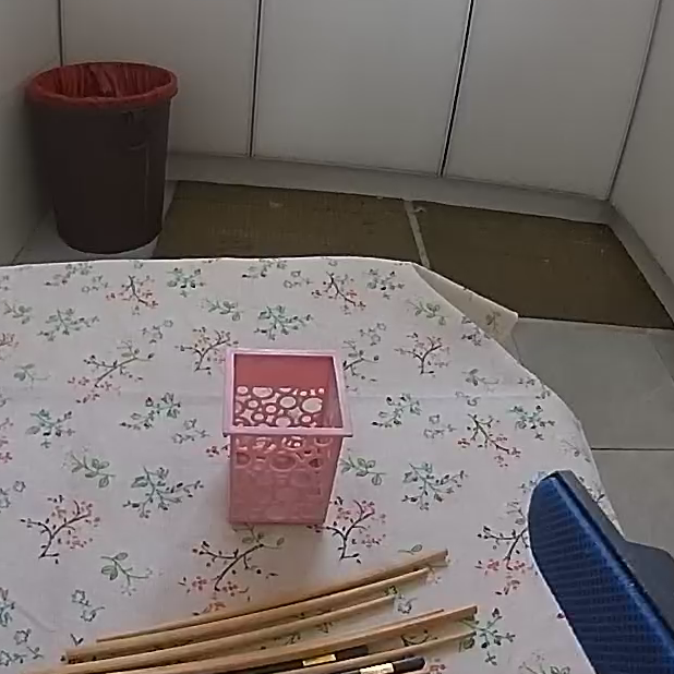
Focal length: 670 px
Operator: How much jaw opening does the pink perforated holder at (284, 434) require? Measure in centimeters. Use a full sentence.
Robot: A gripper closing on the pink perforated holder at (284, 434) needs an opening of about 7.1 centimeters.
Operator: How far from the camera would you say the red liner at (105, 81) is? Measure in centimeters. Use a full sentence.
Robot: The camera is separated from the red liner at (105, 81) by 122.7 centimeters.
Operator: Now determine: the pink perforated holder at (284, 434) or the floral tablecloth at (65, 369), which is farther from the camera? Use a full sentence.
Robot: Depth comparison of the pink perforated holder at (284, 434) and the floral tablecloth at (65, 369): the farther is the floral tablecloth.
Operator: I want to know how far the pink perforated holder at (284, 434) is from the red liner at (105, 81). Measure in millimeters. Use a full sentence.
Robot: The direct distance between the pink perforated holder at (284, 434) and the red liner at (105, 81) works out to 1019 millimeters.
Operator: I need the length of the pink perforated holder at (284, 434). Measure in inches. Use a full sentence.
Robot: The true length of the pink perforated holder at (284, 434), not its pixel size, is 4.8 inches.
